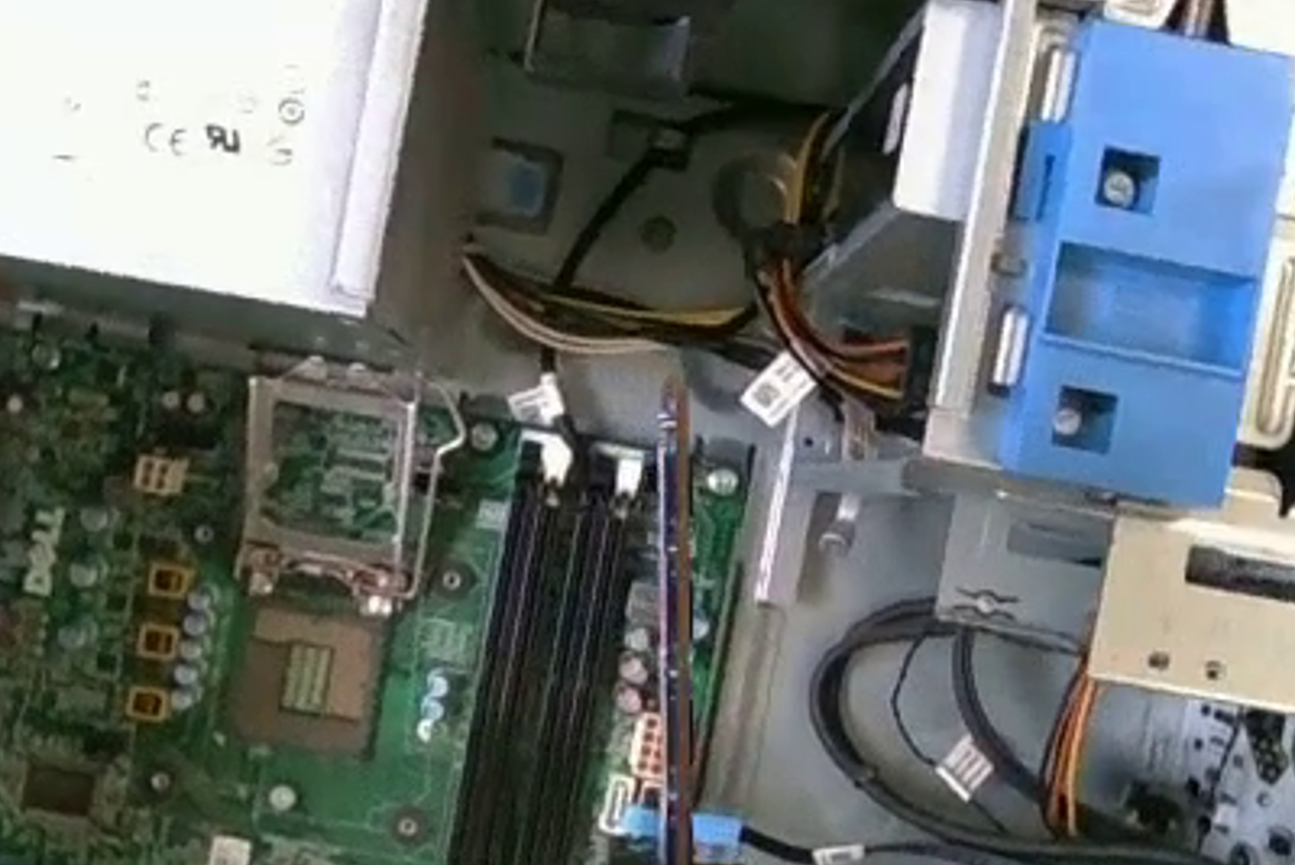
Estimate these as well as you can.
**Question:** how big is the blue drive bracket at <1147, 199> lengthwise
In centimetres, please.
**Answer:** 8 cm.

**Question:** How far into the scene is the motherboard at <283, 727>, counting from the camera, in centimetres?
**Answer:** 38 cm.

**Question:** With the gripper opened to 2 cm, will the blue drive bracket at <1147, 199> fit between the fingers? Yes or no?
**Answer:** No.

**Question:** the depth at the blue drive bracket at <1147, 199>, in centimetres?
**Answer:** 23 cm.

